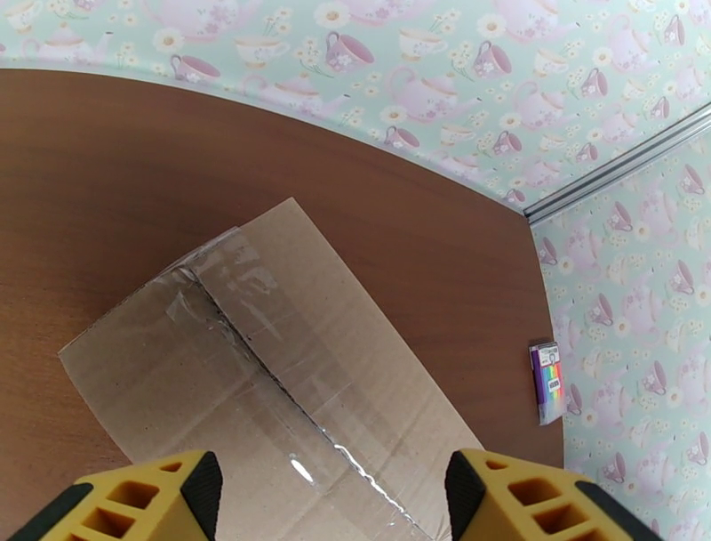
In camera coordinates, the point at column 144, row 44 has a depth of 32.5 cm.
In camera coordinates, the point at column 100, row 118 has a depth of 29.7 cm.
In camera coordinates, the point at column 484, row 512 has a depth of 6.4 cm.
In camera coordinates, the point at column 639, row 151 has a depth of 50.9 cm.
